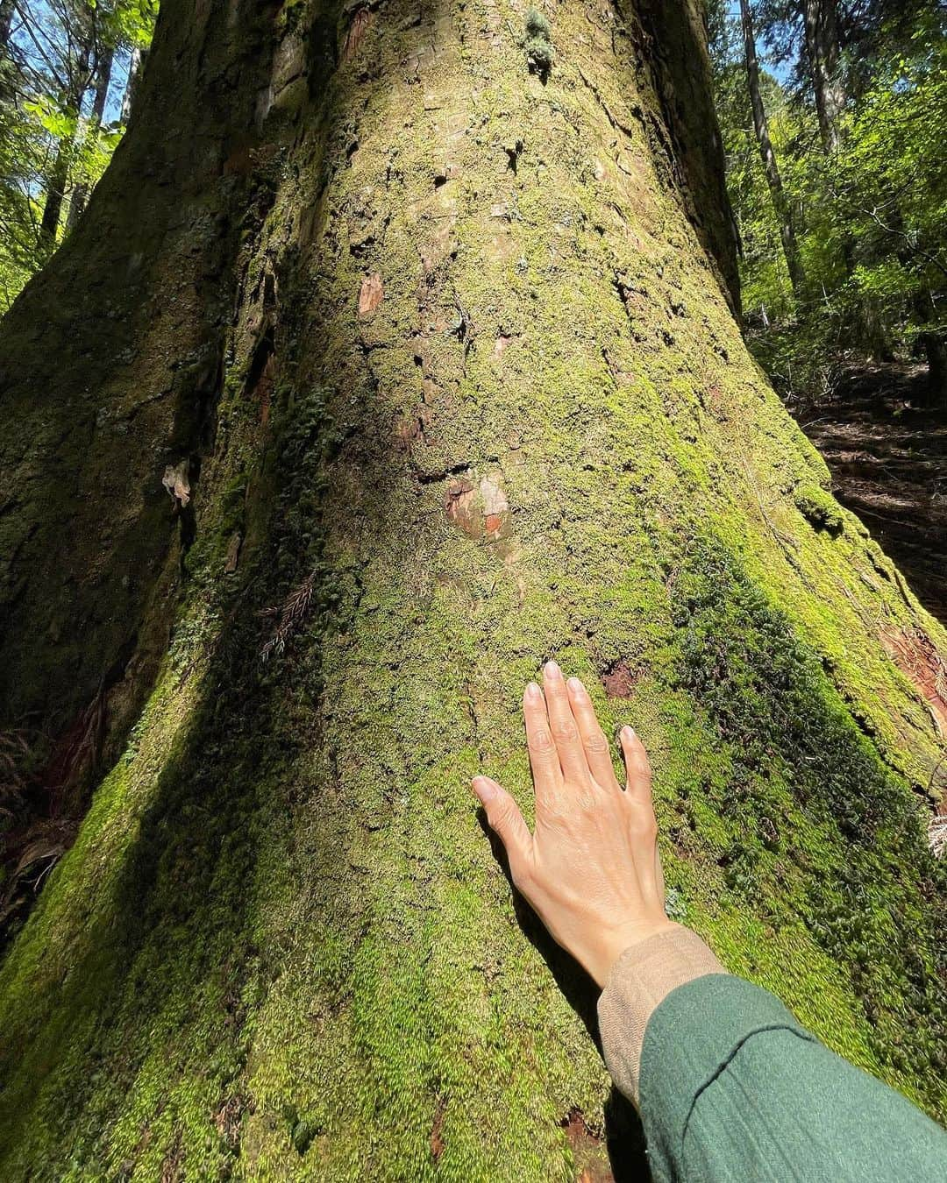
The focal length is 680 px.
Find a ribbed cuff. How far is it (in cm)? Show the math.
Pixel: (645, 996)
Endpoints: (608, 1067), (683, 928)
Size in pixels = sqrt((683 - 608)**2 + (1067 - 928)**2) = 158 px
Actual size ~ 8.5 cm
Depth = focal length * actual size / size in pixels = 680 * 8.5 / 158 = 36.6 cm
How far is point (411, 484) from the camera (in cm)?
52.1
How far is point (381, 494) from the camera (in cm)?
52.8
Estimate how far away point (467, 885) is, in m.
0.41
